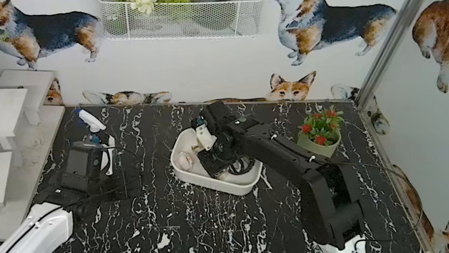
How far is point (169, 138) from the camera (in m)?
1.16
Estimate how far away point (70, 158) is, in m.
0.67
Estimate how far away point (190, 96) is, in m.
1.27
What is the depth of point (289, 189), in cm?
103.9
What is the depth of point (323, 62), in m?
1.17
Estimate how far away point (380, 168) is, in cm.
108.3
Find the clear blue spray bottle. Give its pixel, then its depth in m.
(84, 117), 0.969 m
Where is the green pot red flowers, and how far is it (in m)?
(319, 134), 1.009 m
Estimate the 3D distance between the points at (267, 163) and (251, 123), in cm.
10.2
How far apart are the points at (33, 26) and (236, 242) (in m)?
0.80
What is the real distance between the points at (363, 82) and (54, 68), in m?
0.99
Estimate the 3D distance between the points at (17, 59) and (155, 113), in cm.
45.3
